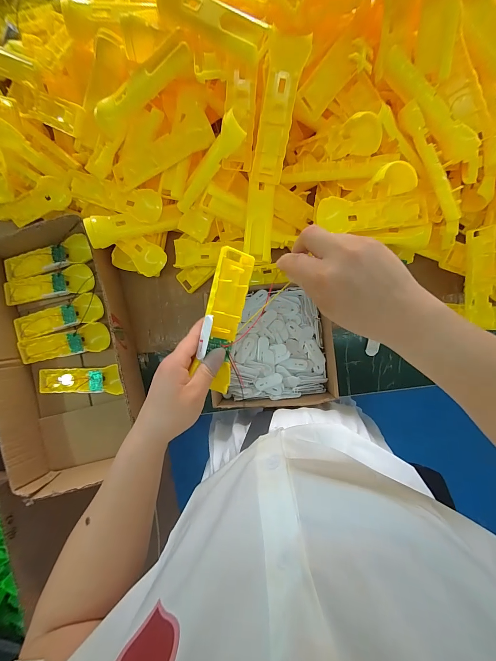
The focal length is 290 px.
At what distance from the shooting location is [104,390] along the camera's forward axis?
513 millimetres

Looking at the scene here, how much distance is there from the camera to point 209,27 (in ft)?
1.153

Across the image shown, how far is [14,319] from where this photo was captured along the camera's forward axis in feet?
1.731

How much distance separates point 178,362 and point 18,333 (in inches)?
16.50

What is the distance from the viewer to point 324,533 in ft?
0.676

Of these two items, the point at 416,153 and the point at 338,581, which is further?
the point at 416,153

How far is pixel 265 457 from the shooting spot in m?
0.266

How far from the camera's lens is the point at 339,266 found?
0.708 feet

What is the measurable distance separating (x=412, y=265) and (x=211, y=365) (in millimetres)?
402

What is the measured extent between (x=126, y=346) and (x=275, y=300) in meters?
0.267

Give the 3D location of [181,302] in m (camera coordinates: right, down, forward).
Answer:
(-0.124, -0.053, 0.542)

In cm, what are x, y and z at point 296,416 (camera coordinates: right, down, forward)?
(6.7, 12.0, 40.3)

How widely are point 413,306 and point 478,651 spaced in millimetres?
191

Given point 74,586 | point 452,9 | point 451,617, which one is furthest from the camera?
point 452,9

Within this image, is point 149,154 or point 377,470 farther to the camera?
point 149,154

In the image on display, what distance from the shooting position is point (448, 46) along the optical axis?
1.161ft

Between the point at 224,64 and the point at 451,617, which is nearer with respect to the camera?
the point at 451,617

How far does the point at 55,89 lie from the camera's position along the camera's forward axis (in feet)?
1.680

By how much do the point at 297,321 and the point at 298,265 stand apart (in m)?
0.272

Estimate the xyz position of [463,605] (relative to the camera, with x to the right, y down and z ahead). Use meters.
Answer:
(0.119, 0.151, 0.159)

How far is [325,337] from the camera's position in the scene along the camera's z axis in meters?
0.501

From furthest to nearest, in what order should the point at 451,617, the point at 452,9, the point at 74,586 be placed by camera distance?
the point at 452,9 → the point at 74,586 → the point at 451,617

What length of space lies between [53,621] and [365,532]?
0.280 metres
